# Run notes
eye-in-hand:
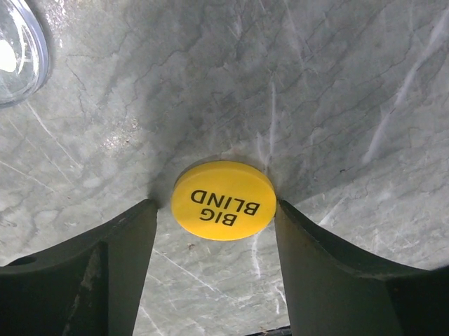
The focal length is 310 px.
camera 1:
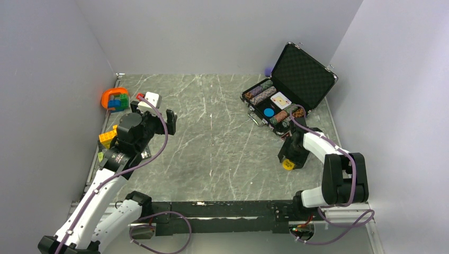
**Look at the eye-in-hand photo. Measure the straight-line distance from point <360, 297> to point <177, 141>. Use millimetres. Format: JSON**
{"estimate_mm": 93}

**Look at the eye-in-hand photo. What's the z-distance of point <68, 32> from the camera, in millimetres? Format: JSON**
{"estimate_mm": 99}

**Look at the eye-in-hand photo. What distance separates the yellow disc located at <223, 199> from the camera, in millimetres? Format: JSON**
{"estimate_mm": 140}

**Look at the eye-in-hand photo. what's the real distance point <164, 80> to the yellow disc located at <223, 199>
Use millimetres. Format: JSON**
{"estimate_mm": 59}

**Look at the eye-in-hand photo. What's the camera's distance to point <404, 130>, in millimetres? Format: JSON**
{"estimate_mm": 123}

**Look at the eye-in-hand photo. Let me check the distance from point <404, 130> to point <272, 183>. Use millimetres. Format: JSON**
{"estimate_mm": 59}

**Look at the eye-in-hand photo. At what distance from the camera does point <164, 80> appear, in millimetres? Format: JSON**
{"estimate_mm": 110}

